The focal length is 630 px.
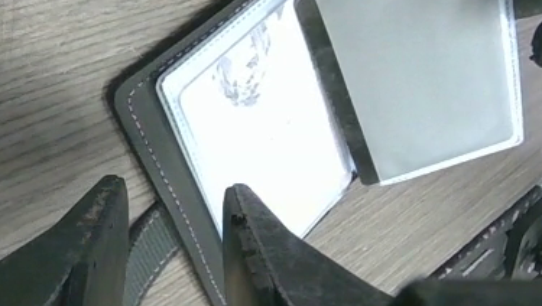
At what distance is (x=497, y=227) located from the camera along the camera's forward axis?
421 millimetres

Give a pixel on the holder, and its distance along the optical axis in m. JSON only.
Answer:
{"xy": [148, 119], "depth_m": 0.155}

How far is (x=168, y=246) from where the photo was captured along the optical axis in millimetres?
183

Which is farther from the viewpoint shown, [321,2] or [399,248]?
[399,248]

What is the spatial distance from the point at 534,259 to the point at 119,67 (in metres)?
0.397

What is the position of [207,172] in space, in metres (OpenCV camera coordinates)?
(-0.018, 0.005, 0.175)

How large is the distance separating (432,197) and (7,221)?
0.230 metres

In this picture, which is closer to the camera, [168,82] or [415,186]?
[168,82]

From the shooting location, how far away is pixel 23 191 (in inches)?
5.51

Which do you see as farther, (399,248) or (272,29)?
(399,248)

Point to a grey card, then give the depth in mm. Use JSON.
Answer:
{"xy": [415, 61], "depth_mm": 196}

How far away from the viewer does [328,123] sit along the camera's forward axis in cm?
21.1

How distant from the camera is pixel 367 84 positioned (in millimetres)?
202

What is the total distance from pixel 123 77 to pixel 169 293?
0.079 metres

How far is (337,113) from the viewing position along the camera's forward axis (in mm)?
212

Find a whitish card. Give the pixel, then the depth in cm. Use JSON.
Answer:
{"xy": [249, 126], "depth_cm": 18.1}

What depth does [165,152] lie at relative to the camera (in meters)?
0.163

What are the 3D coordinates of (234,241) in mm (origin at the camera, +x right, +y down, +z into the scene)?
(-6, 15, 105)

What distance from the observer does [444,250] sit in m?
0.367
